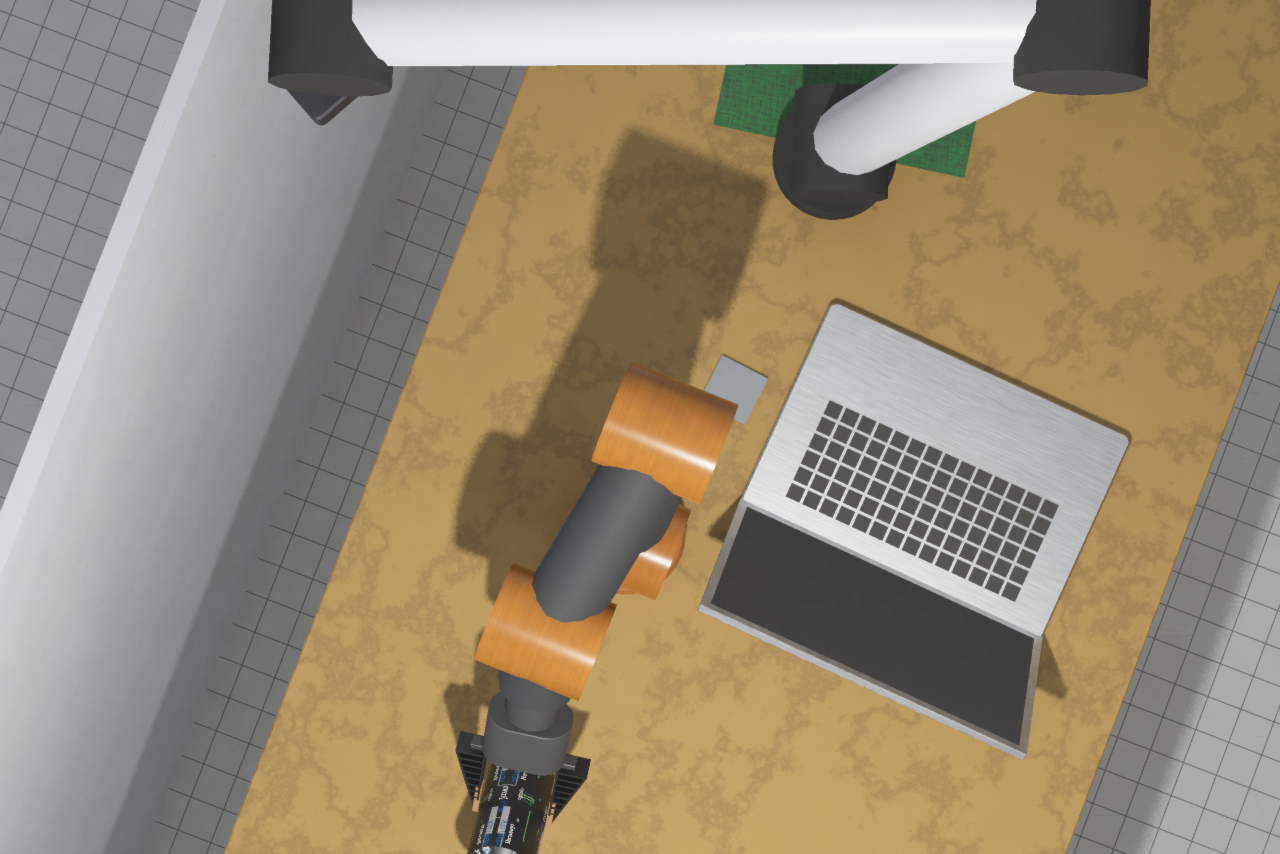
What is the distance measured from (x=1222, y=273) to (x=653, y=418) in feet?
2.43

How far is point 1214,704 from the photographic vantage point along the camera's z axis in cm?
332.2

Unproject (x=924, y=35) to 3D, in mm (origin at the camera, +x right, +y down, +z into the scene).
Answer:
(206, -284, 1663)

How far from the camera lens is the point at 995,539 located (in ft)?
7.85

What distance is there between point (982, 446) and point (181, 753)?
56.81 inches

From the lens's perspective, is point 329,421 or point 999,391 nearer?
point 999,391

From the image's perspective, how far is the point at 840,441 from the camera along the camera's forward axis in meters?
2.40

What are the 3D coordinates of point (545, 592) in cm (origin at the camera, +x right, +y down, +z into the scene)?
(-8.6, 15.0, 208.4)

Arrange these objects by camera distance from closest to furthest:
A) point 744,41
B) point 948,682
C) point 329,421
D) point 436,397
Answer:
point 744,41 → point 948,682 → point 436,397 → point 329,421

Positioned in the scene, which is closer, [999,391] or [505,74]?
[999,391]

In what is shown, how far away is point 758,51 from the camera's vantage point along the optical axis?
1.70m

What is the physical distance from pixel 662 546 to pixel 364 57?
0.64 meters

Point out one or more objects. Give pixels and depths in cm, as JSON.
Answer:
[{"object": "jar", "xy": [511, 812], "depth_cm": 226.3}]

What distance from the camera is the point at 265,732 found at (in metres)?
3.32

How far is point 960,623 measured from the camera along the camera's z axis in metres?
2.35

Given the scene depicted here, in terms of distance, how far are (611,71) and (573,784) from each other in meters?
0.75

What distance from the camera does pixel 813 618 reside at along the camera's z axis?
226.4 centimetres

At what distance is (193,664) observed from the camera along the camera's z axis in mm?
3125
